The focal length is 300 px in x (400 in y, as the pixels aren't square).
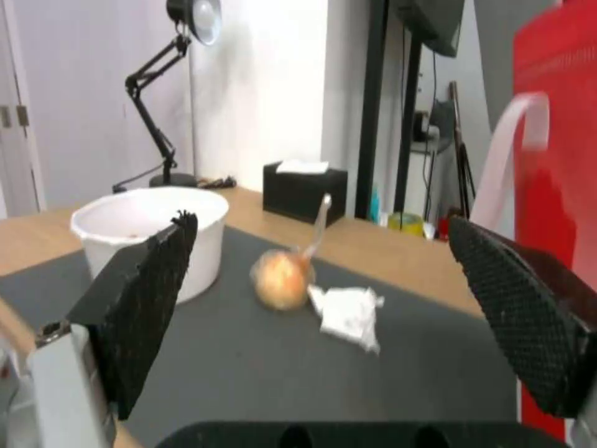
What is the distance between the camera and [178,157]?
1.128 metres

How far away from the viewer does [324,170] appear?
2.527 ft

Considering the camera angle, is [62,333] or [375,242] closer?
[62,333]

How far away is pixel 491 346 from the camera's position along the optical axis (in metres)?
0.414

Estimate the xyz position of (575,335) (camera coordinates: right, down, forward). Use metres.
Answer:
(0.063, 0.019, 0.070)

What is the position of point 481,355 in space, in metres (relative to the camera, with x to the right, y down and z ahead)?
(0.238, 0.131, 0.398)

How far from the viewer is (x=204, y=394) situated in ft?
1.093

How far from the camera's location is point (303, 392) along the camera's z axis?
341mm

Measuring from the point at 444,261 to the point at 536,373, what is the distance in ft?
2.002

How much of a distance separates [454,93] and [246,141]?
2159 mm

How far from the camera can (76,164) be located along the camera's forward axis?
1084 mm

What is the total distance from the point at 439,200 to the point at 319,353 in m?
2.256

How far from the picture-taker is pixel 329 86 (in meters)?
0.872

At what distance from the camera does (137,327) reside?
0.270 feet

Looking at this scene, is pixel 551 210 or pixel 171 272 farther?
pixel 551 210

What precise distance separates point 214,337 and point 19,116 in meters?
0.970

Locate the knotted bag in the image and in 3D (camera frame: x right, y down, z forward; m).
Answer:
[283,280], at (-0.026, 0.064, 0.452)

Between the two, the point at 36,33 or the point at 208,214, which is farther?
the point at 36,33
